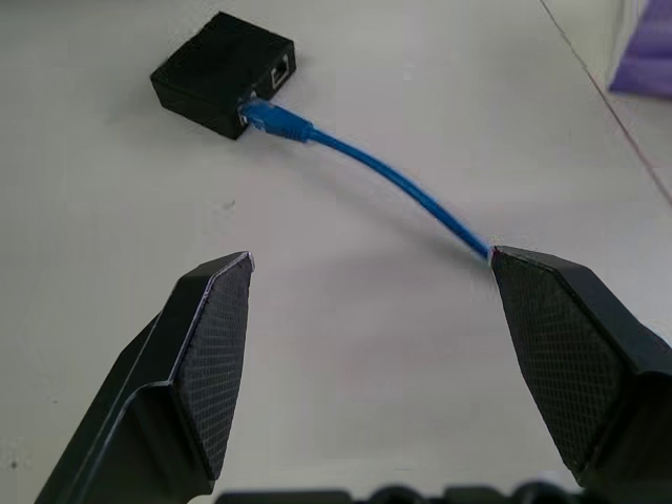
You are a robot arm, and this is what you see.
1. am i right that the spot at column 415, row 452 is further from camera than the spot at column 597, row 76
No.
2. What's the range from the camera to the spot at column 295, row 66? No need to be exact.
~215 millimeters.
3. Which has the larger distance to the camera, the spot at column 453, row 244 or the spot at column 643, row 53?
The spot at column 643, row 53.
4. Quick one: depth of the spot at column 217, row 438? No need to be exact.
~71 millimeters.
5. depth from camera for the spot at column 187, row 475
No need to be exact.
~66 millimeters.
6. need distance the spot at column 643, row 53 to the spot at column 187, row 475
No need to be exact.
~267 millimeters.
